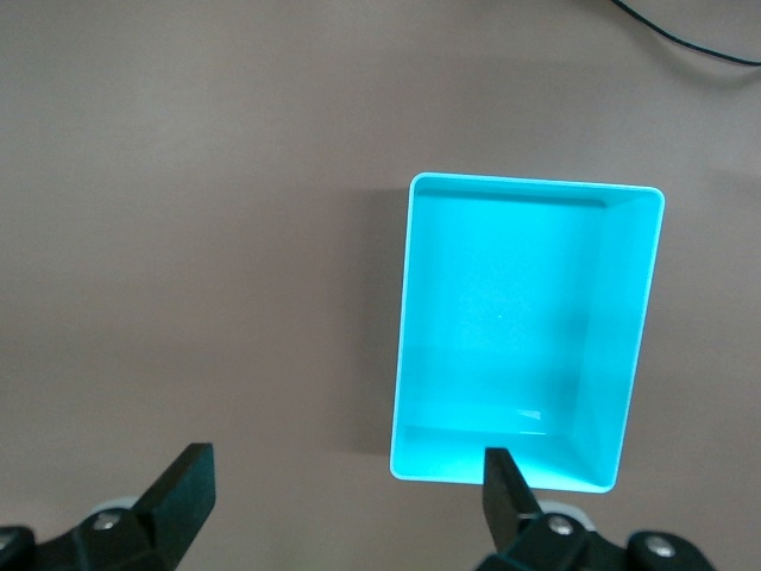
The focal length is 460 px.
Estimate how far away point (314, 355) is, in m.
0.572
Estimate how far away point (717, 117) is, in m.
0.509
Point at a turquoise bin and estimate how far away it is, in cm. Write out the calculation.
Position in the image: (529, 273)
Edges: (401, 324), (639, 341)
Size in pixels = √((639 − 401)² + (341 − 324)²) = 239 px
True size ≈ 25.8 cm
Depth = focal length × true size / size in pixels = 460 × 25.8 / 239 = 49.7 cm
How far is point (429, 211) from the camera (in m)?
0.535
